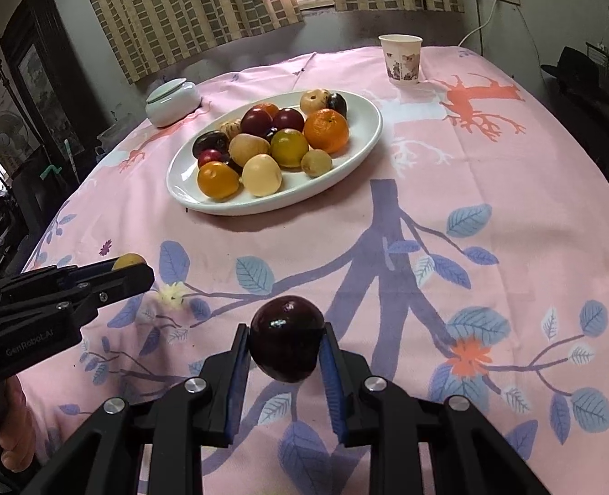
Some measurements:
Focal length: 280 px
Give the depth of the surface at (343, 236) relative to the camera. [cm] approx. 21.8 cm
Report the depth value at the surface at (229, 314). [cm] approx. 19.5 cm
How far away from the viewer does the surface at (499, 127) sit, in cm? approx. 25.3 cm
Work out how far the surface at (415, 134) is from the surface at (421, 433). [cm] approx. 29.8 cm
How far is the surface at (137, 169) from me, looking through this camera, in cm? approx. 42.4 cm
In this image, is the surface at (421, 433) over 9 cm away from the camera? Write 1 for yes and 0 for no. 0
